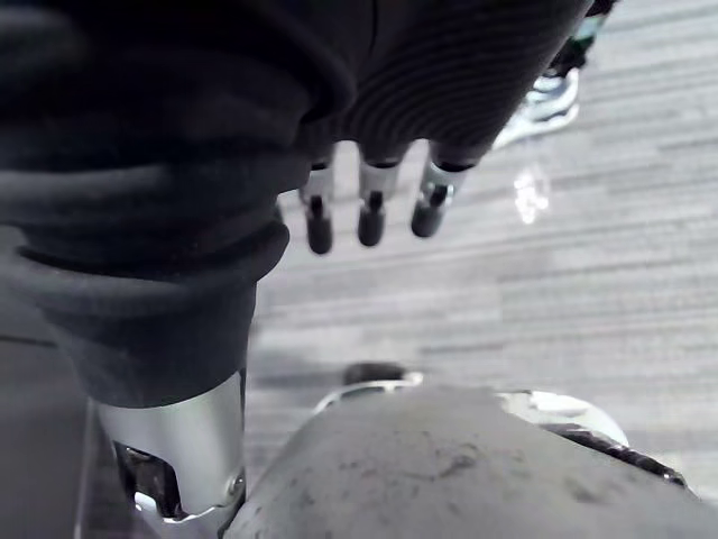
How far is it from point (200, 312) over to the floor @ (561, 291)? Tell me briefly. About 58.8 cm apart.
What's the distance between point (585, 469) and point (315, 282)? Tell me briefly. 54.2 cm or so.
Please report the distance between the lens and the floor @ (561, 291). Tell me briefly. That's 52.9 cm.
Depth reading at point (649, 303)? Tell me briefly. Approximately 50.1 cm.
